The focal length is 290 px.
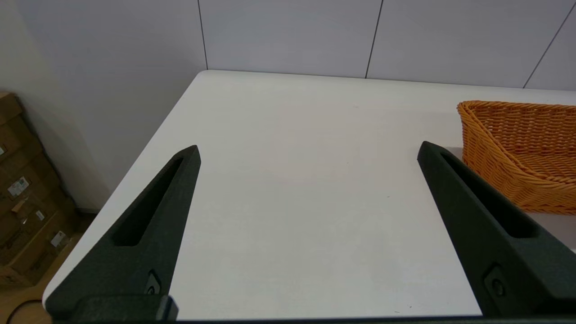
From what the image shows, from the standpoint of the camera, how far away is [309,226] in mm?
362

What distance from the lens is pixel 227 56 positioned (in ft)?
2.172

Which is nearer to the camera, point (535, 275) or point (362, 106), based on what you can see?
point (535, 275)

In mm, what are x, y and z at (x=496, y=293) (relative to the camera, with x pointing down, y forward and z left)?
(34, 77, -55)

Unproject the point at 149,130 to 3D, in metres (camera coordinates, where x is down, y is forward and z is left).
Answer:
(-0.097, 0.784, 0.389)

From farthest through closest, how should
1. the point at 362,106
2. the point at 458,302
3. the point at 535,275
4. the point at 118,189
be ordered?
the point at 362,106 → the point at 118,189 → the point at 458,302 → the point at 535,275

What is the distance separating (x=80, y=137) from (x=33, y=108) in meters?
0.120

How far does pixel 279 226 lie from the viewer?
0.358 metres

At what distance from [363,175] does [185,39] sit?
487mm

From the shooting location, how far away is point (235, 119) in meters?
0.528

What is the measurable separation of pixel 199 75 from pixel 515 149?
64.0 cm

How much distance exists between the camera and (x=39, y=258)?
0.908 metres

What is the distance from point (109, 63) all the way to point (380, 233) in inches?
27.00

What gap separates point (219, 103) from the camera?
56.5 centimetres

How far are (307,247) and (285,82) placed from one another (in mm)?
431

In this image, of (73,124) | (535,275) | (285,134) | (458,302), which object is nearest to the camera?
(535,275)

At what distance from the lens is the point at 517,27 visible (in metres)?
0.635

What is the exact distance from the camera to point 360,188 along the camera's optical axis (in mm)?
421

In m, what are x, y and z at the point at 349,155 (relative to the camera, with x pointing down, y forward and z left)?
(-0.018, 0.478, -0.094)

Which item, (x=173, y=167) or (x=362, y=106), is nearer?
(x=173, y=167)

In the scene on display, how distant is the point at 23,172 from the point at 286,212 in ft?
2.821

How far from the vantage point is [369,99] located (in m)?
0.632

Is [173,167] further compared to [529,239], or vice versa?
[173,167]
